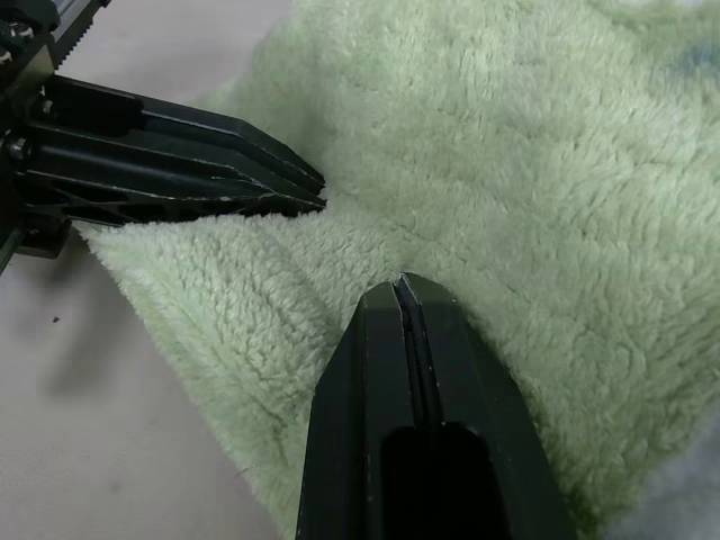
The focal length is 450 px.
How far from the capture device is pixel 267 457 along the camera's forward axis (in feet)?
0.267

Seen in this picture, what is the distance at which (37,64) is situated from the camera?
0.329 ft

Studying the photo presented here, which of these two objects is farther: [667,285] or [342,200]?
[342,200]

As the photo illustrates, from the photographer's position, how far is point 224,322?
9.1 centimetres

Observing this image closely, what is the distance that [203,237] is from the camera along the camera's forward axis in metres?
0.103

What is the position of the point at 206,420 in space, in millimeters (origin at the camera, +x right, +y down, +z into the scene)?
(-29, 30, 87)

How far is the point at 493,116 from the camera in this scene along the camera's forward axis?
0.093 metres

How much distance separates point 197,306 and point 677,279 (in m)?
0.085

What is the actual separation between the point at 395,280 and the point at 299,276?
0.87 inches

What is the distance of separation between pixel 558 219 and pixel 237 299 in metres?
0.064

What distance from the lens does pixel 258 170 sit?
11.3 cm

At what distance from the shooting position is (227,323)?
9.1 cm

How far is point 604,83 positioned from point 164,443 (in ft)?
0.363

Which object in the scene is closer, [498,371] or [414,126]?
[498,371]

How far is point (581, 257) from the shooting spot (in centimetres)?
7.4

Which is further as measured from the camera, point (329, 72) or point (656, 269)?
point (329, 72)

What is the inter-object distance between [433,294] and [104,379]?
0.260 feet

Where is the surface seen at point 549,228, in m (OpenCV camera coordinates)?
(0.035, -0.007, 0.079)

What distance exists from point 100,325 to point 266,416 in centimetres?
5.6

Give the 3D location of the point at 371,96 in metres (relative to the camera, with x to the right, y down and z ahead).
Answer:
(0.005, -0.045, 0.114)

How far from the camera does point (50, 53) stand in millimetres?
105
